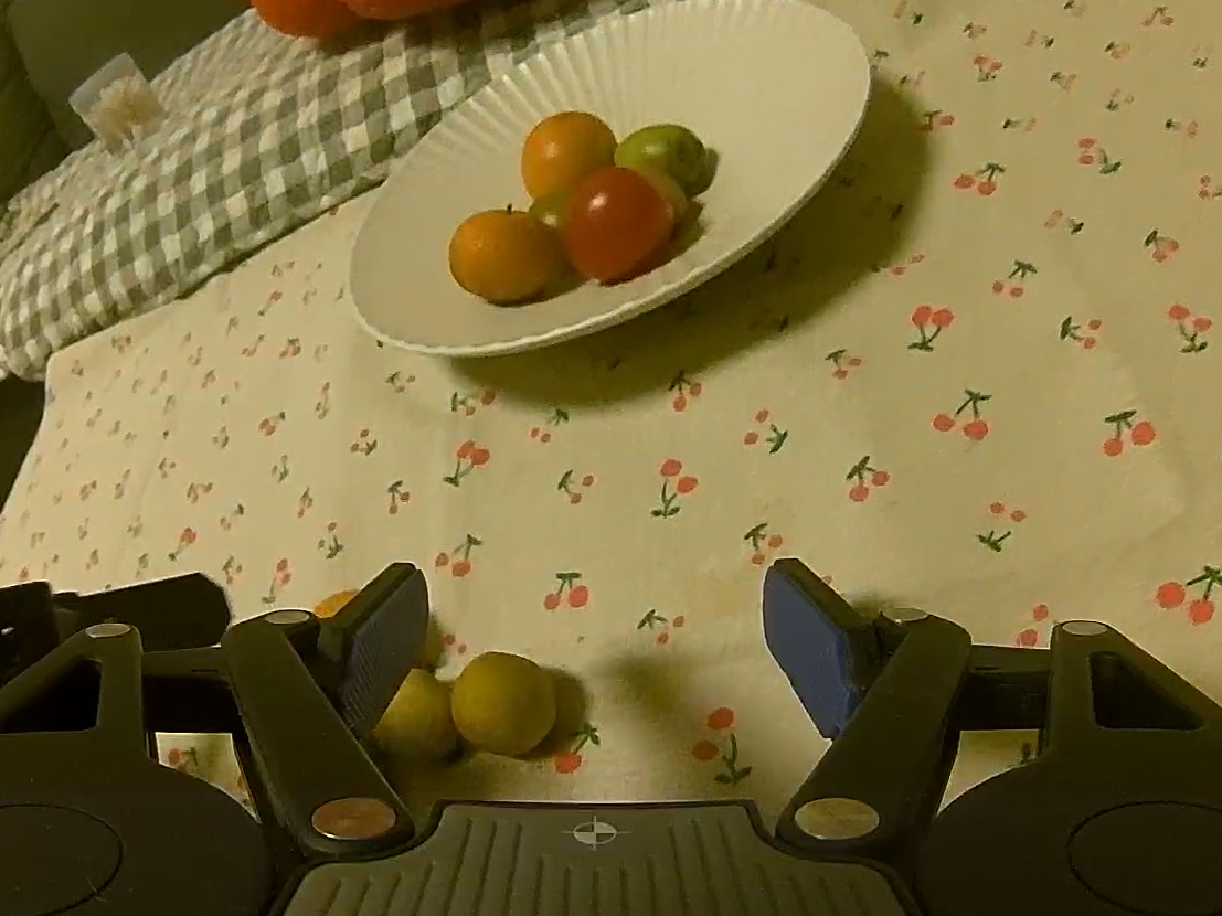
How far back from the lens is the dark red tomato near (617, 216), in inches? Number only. 10.0
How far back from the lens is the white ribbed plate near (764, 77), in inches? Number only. 11.9
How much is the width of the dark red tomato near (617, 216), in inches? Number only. 1.4
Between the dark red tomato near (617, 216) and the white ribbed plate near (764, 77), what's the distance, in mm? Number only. 101
